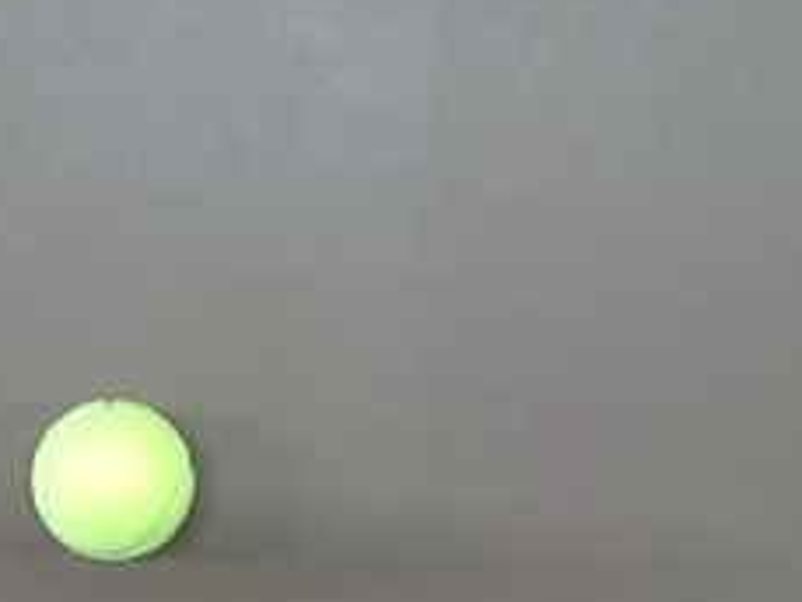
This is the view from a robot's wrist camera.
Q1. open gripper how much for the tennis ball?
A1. 6.4 cm.

